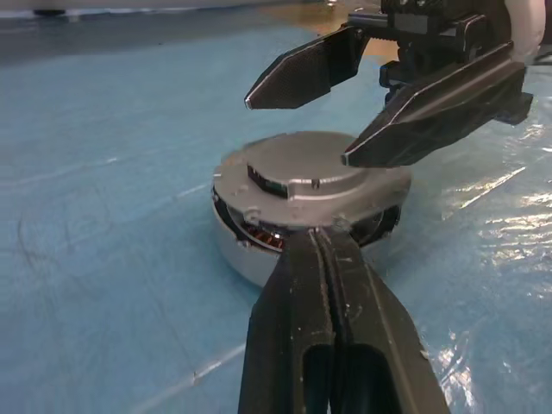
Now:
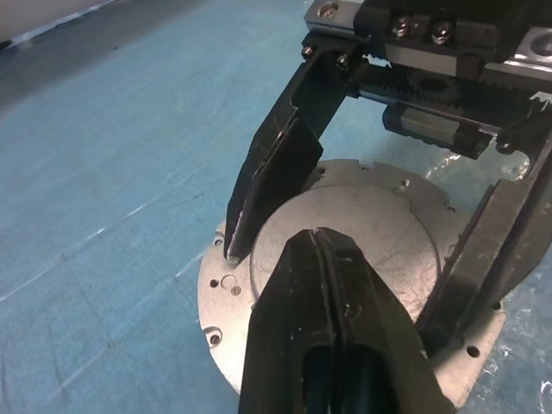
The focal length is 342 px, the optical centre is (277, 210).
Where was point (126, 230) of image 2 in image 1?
[141, 162]
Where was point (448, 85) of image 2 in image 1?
moved
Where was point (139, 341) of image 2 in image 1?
[138, 227]
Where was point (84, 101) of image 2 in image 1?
[122, 71]
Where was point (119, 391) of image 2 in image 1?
[115, 252]
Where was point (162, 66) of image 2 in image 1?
[194, 67]
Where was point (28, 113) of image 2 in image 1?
[70, 67]
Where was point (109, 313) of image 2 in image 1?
[117, 207]
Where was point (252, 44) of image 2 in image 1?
hidden
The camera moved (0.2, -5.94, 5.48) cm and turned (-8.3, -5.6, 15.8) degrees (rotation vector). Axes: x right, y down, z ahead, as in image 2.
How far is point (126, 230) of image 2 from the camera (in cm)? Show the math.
In image 1: (141, 162)
Lens distortion: small
Corrected for the turn = (141, 162) rotated by (8.3, 5.6, -15.8) degrees = (161, 148)
Parallax in y = 148 − 230 = -82 px
Pixels from centre = 148 − 210 = -62 px
Depth = (focal length × move down − pixels from centre × move ahead) ÷ parallax = (342 × (-5.94) − (-62) × 5.48) ÷ (-82) = (-2031.48 − (-339.76)) ÷ (-82) = -1691.72 ÷ (-82) = 20.6 cm
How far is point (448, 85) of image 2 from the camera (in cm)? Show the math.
In image 1: it moved, so can't triangulate
Depth ≈ 10.4 cm
